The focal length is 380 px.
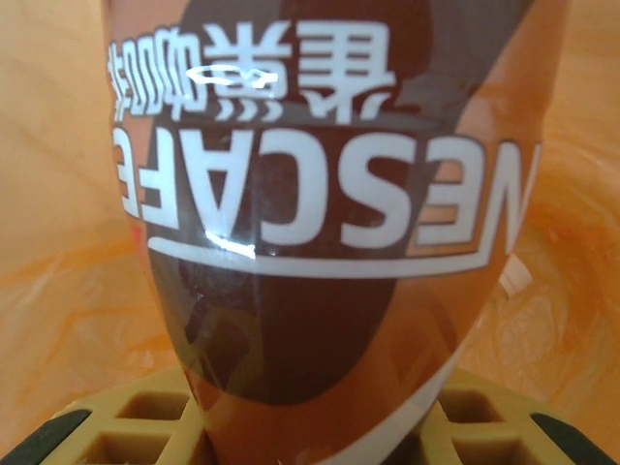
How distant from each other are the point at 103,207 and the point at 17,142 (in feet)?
0.122

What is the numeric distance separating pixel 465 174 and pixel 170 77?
40mm

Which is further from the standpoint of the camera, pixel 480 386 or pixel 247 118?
pixel 480 386

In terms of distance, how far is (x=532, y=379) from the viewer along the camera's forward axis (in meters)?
0.275

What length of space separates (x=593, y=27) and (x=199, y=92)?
5.23 inches

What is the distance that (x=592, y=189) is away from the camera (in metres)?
0.199

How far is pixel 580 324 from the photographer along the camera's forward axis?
26.2cm

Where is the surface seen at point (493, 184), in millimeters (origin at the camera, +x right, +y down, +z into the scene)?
(25, -6, 51)

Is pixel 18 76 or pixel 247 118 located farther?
pixel 18 76

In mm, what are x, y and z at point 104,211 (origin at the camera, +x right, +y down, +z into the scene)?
(-78, -7, 146)

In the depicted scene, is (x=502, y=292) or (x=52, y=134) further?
(x=502, y=292)

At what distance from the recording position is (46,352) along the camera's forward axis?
13.2cm

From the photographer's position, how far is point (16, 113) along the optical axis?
110mm

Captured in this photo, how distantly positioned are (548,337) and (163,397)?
29.0cm

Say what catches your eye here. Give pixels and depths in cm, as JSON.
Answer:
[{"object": "brown Nescafe bottle", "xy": [329, 193], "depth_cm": 4.6}]

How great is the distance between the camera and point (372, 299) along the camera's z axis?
48 millimetres

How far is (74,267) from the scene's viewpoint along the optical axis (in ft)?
0.456

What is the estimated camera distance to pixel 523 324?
10.98 inches
